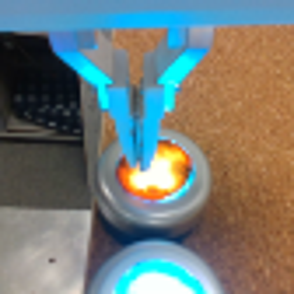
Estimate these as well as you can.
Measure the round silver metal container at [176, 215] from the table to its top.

0.039 m.

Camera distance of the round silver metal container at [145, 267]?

0.175 m.

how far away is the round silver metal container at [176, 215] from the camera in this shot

0.199 m.

